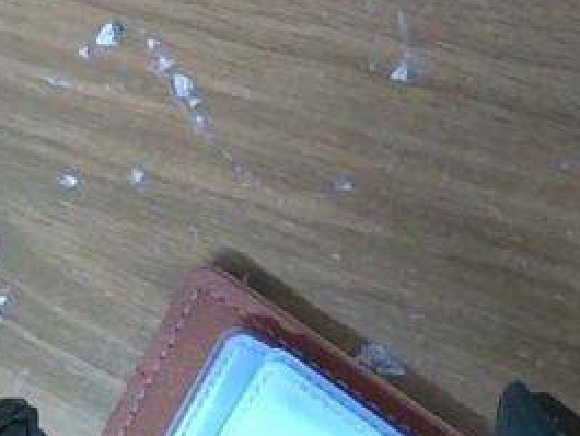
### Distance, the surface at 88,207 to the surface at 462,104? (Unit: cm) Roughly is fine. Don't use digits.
seven centimetres

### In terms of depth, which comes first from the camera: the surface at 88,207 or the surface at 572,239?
the surface at 572,239

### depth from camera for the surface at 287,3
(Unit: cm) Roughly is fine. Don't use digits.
fifteen centimetres

